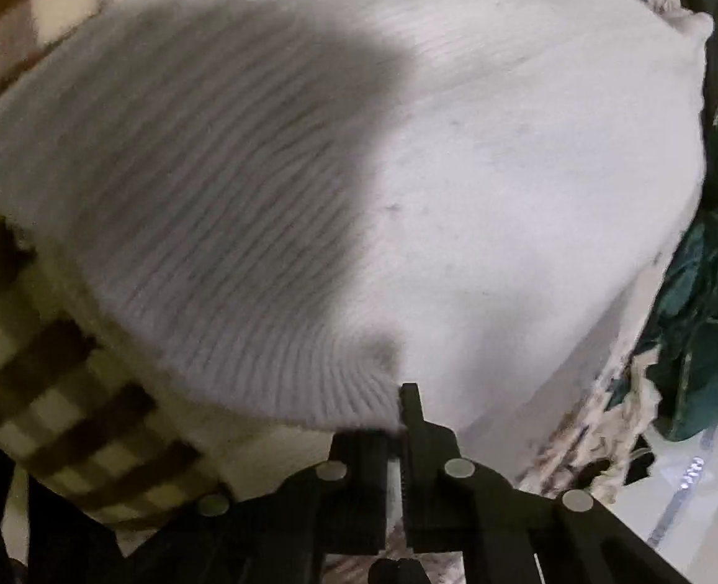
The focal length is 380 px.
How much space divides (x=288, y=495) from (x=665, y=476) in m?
1.091

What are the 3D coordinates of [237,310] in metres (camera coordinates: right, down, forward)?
(-0.028, 0.004, 0.084)

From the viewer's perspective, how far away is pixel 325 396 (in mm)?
102

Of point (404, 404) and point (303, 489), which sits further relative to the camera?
point (404, 404)

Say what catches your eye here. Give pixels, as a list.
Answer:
- white ribbed knit garment (323, 182)

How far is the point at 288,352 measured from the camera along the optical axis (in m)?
0.096

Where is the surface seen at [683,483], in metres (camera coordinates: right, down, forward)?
(0.840, 0.510, 0.626)

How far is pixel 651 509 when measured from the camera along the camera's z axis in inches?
24.21

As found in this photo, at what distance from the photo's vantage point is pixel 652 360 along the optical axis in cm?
54.3

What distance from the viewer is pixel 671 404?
64.0 centimetres

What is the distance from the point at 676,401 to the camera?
24.47 inches

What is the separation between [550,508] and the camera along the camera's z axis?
0.063 meters

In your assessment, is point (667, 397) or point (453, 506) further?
point (667, 397)

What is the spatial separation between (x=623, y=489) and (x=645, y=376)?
0.375 meters

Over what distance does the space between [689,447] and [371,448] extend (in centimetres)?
110.1

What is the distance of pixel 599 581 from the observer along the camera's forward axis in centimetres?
3.8

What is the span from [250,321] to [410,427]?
0.051m

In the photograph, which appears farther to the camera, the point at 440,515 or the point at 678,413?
the point at 678,413
